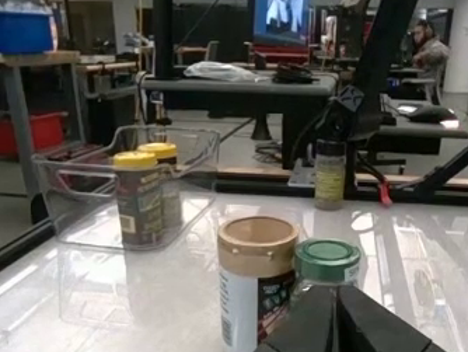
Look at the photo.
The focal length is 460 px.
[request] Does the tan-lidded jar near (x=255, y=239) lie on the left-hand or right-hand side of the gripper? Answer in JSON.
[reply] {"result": "left"}
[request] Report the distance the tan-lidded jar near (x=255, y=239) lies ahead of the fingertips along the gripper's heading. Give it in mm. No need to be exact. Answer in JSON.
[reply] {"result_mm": 201}
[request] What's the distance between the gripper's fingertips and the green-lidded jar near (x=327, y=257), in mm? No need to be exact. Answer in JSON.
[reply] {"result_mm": 179}
